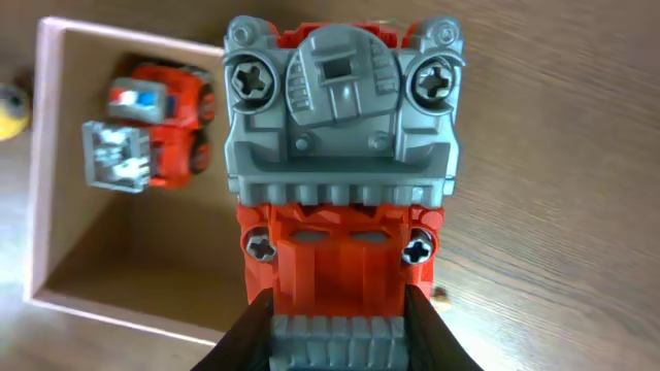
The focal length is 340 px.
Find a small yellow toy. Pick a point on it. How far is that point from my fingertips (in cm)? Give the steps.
Where the fingertips would meet: pixel (326, 307), depth ~ 9.5 cm
Small yellow toy: pixel (14, 101), depth ~ 28.9 cm
Ahead = object depth - fingertip depth = 28.9 - 9.5 = 19.4 cm
Right of the fingertips ~ -27.1 cm
Down from the fingertips ~ -10.7 cm
Distance = sqrt(ahead**2 + right**2 + down**2) = sqrt(19.4**2 + (-27.1)**2 + (-10.7)**2) = 35.0 cm
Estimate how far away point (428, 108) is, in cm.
8.4
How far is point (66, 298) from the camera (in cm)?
23.4
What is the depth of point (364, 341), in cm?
7.9
